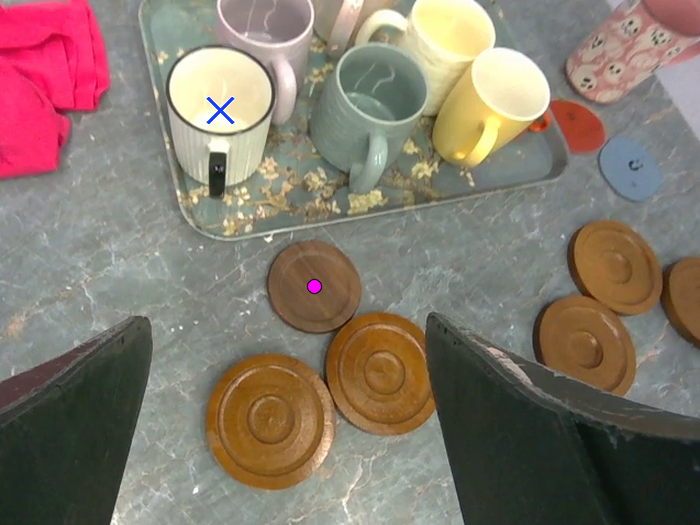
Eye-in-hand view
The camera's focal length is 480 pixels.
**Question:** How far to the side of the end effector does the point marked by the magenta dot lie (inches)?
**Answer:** 0.9 in to the right.

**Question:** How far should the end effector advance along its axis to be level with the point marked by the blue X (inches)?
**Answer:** Approx. 12.0 in.

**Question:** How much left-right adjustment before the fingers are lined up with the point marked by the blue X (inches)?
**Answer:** 2.4 in to the left.

